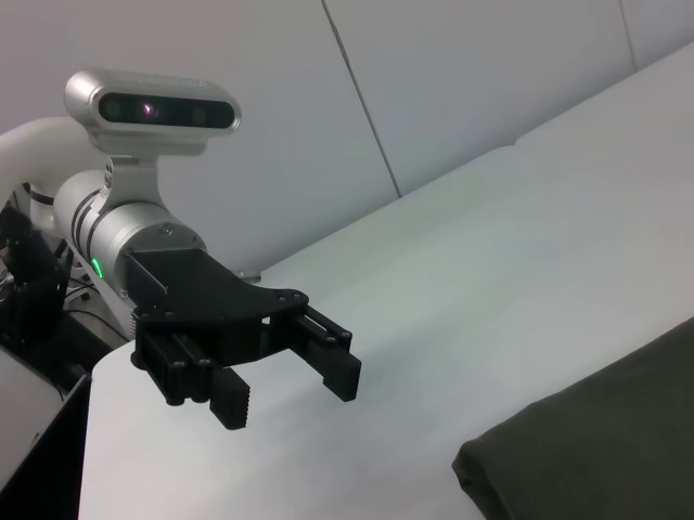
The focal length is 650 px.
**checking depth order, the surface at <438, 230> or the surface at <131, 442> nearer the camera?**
the surface at <131, 442>

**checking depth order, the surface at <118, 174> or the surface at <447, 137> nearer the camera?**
the surface at <118, 174>

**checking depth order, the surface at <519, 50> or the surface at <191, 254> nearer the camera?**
the surface at <191, 254>

